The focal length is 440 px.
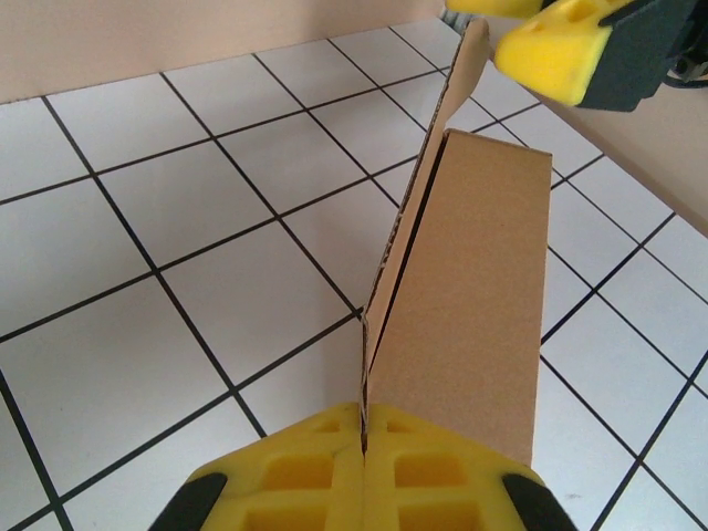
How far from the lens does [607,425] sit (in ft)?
1.032

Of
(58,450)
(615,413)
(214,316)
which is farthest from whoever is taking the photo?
(615,413)

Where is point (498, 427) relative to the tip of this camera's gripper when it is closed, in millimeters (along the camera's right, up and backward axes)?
(43, -14, -39)

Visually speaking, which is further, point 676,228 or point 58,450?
point 676,228

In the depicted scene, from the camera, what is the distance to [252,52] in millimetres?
458

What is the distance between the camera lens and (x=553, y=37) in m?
0.162

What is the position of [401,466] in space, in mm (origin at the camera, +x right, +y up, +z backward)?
(8, -32, -71)

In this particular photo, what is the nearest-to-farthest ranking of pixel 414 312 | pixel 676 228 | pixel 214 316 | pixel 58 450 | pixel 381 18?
pixel 414 312 < pixel 58 450 < pixel 214 316 < pixel 676 228 < pixel 381 18

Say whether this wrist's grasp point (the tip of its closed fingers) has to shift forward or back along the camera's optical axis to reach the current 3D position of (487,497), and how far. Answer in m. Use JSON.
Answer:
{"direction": "back", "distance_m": 0.035}

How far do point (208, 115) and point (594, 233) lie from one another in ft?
1.261

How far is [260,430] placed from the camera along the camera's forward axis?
0.845ft

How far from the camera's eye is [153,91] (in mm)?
391

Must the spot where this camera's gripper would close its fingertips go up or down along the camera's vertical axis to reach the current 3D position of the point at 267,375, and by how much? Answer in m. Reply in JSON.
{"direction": "down", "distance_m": 0.034}

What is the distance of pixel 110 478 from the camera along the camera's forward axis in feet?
0.745

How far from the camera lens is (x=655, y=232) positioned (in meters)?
0.453

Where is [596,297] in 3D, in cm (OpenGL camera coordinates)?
(21.6, -2.6, -38.3)

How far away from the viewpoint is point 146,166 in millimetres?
344

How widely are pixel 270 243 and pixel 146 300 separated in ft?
0.312

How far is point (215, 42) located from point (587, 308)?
1.386ft

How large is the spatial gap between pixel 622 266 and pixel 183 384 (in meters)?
0.396

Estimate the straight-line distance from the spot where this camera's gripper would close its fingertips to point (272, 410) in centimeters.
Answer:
18.6

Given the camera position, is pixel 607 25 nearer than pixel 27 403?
Yes

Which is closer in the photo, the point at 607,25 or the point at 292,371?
the point at 607,25

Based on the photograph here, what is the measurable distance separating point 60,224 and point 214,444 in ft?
0.613

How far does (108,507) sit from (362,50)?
19.56 inches

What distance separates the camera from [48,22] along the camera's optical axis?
324mm

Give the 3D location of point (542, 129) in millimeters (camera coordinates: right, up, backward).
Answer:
(224, 162, -511)
